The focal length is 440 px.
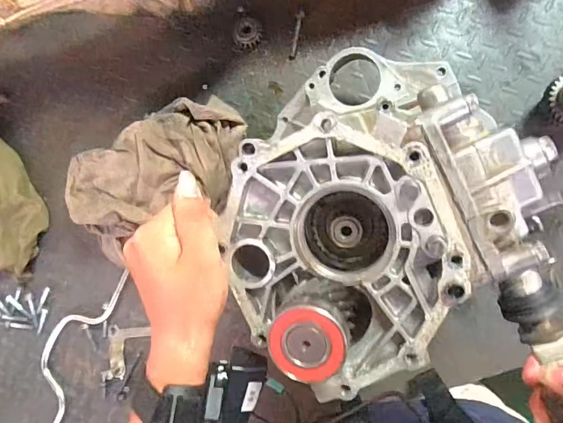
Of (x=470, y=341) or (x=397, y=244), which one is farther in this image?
(x=470, y=341)

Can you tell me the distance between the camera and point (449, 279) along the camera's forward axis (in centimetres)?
29.5

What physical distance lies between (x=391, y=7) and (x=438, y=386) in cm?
54.9

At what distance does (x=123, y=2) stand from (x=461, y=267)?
1.821ft

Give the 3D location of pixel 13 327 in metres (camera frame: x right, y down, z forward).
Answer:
(-0.448, 0.193, 0.738)

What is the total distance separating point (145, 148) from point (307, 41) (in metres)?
0.295

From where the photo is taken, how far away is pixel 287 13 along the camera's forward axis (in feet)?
2.197

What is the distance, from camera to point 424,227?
29.7cm

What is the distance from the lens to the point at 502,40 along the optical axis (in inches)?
25.56

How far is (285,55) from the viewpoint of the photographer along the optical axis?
26.96 inches

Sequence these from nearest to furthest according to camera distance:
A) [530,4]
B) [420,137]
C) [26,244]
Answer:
[420,137] < [530,4] < [26,244]

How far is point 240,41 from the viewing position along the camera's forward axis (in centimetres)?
68.0

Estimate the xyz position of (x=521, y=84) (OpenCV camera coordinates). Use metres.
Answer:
(0.350, -0.185, 0.644)

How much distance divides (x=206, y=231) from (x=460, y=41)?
538mm

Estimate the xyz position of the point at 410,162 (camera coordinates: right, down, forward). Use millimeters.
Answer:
(85, -33, 292)

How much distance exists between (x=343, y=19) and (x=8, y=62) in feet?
1.794

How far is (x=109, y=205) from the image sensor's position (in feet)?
2.082

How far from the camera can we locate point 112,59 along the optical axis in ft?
2.372

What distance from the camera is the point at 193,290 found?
306mm

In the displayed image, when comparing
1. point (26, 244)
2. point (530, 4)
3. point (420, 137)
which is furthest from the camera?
point (26, 244)

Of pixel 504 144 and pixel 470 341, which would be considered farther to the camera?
pixel 470 341

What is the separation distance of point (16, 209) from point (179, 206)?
1.699 feet
